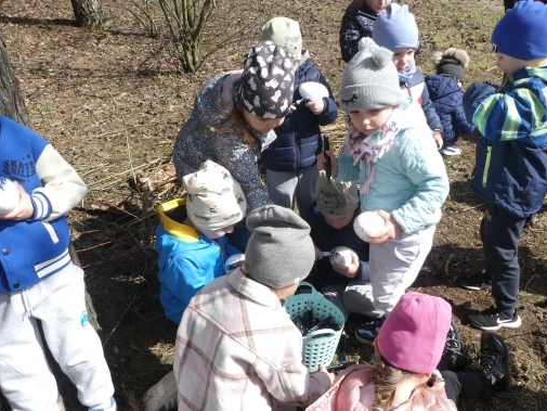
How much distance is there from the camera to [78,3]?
28.8 feet

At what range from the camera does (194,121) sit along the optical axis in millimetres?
3447

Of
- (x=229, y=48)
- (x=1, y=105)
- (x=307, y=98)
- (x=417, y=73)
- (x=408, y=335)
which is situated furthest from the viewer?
(x=229, y=48)

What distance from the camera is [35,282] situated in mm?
2557

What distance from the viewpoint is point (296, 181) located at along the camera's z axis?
12.7ft

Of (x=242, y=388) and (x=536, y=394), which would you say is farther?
(x=536, y=394)

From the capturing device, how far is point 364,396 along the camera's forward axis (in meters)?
2.31

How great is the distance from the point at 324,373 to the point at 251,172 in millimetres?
1286

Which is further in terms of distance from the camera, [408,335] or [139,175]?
[139,175]

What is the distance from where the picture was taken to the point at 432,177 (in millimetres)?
2755

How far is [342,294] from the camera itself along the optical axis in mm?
3673

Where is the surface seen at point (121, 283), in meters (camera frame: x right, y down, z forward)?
(-1.08, 0.55, 3.99)

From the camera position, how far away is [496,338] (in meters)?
3.28

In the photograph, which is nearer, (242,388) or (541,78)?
(242,388)

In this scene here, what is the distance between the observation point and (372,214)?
9.06 feet

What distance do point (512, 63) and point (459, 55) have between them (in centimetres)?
287

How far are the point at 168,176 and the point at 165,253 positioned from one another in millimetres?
1922

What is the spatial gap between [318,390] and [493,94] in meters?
1.83

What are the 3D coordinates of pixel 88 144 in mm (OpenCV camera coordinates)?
(-1891, -620, 5733)

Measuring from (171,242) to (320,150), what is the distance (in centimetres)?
127

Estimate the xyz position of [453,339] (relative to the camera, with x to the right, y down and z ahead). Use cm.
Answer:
(104, 78, 320)

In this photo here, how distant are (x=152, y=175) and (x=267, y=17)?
5262mm

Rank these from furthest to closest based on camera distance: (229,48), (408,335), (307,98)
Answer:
1. (229,48)
2. (307,98)
3. (408,335)
